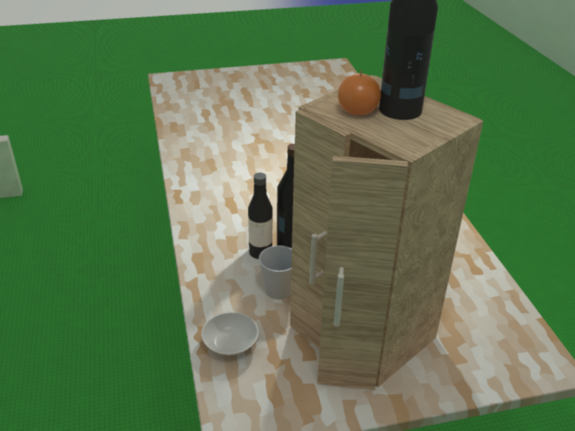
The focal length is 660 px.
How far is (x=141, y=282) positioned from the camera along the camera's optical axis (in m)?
2.878

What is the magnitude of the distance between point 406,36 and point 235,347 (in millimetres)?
741

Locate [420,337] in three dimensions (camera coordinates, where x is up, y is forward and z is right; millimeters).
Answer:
(-258, 1380, 279)

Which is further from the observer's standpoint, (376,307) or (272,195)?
(272,195)

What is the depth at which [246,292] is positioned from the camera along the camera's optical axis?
5.108 ft

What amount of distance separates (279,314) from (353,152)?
0.422 meters

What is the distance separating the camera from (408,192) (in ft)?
3.454

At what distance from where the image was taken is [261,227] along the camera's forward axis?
1.593 m

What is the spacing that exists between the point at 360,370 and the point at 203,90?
1.436 metres

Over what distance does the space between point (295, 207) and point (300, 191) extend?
0.045 metres

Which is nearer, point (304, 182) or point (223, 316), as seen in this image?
point (304, 182)

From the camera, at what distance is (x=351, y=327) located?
1.229 m

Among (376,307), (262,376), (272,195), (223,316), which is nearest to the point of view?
(376,307)

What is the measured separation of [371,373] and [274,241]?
20.48 inches

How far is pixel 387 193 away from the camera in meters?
1.044

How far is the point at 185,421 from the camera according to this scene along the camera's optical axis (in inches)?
90.80

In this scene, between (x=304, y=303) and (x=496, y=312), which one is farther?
(x=496, y=312)

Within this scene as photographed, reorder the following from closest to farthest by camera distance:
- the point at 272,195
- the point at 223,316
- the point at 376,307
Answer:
the point at 376,307 → the point at 223,316 → the point at 272,195

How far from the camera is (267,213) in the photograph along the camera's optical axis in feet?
5.170

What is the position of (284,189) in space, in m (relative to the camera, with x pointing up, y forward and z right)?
(0.062, 1.554, -0.008)

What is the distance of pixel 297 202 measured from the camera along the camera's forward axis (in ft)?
4.114

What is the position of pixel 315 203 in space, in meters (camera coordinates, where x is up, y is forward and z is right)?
(0.022, 1.214, 0.052)

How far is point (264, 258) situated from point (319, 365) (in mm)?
325
